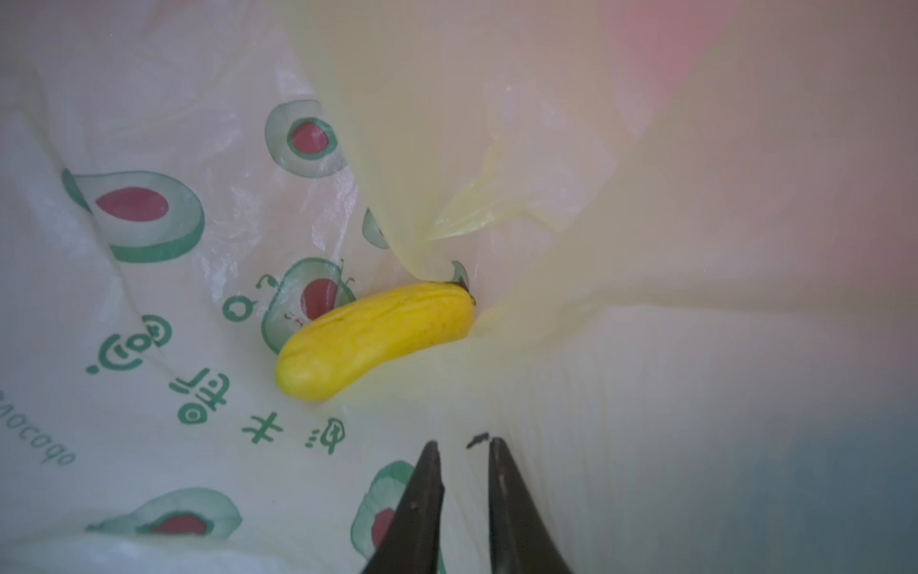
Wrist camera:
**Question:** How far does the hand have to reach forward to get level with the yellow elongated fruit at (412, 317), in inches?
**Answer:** Roughly 4.2 in ahead of the tips.

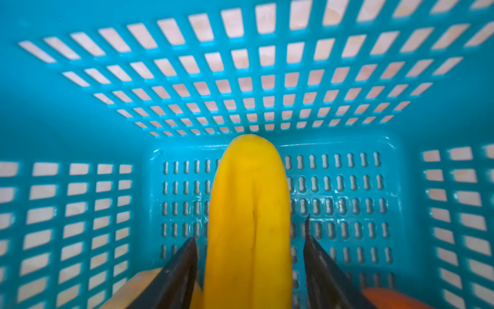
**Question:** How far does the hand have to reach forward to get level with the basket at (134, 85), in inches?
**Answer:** Roughly 1.0 in ahead of the tips.

